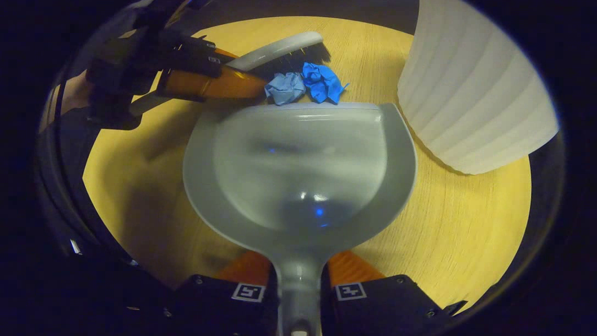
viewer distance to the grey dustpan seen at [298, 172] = 16.3 centimeters
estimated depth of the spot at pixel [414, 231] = 13.9 centimeters
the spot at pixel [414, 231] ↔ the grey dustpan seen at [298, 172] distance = 13.7 centimeters
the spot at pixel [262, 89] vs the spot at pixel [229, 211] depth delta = 4.0 centimeters
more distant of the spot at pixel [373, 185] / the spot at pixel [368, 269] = the spot at pixel [373, 185]
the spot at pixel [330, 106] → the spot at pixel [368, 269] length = 17.2 centimeters
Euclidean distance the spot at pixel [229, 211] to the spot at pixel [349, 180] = 11.4 centimeters
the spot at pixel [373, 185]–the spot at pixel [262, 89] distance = 16.9 centimeters
